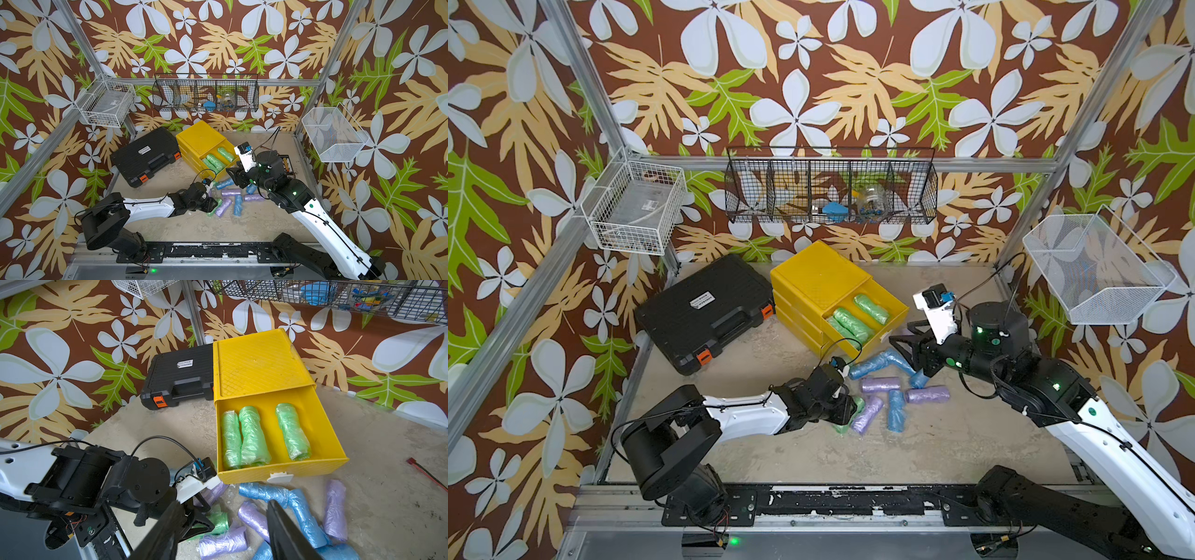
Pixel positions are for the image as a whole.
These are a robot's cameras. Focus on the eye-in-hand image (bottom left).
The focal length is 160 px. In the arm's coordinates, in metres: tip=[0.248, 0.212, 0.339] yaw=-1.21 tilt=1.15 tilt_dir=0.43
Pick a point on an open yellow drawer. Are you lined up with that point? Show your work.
Open yellow drawer: pixel (278, 469)
Where the gripper would land if lowered straight down: (246, 543)
Offset right in the image ≈ 0.061 m
Offset up in the image ≈ 0.073 m
Image right, in the arm's axes = (cos(yaw), sin(yaw)) = (cos(-1.21), sin(-1.21)) = (0.353, -0.936)
Image up, in the arm's axes = (-sin(yaw), cos(yaw)) = (0.936, 0.353)
Move = offset right × image right + offset up × image up = 0.061 × (0.353, -0.936) + 0.073 × (0.936, 0.353) = (0.090, -0.031) m
Goal = tip + move = (0.248, 0.212) + (0.090, -0.031) = (0.338, 0.181) m
Distance to move = √(0.090² + (-0.031)²) = 0.095 m
Lined up (within 0.02 m)? 0.095 ≥ 0.02, so no
